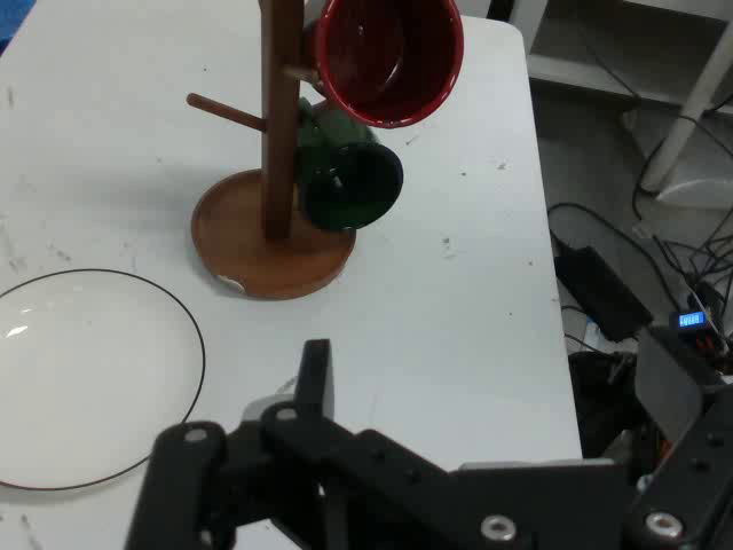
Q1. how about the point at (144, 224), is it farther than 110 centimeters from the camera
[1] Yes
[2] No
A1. 2

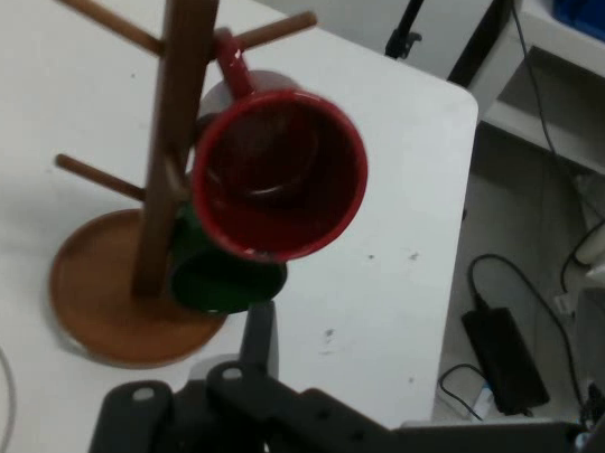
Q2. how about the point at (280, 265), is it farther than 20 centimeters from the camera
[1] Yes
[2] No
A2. 1

